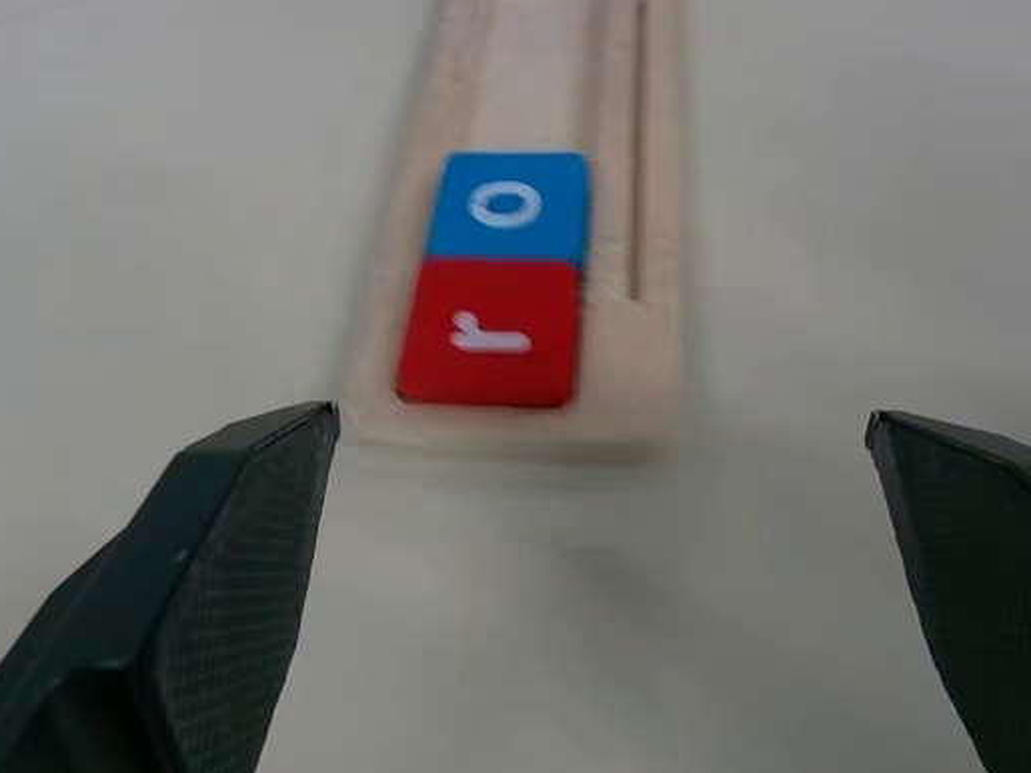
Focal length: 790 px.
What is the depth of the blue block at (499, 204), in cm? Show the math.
True span ≈ 3.3 cm
Endpoints: (436, 200), (588, 211)
Apparent span = √((588 - 436)² + (211 - 200)²) = 152 px
Depth = focal length · true span / apparent span = 790 · 3.3 / 152 = 17.2 cm
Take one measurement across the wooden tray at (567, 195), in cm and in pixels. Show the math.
True span ≈ 6.6 cm
Endpoints: (393, 195), (681, 195)
Apparent span = 681 - 393 = 288 px
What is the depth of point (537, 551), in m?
0.132
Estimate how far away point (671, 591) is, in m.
0.126
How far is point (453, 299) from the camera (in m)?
0.153
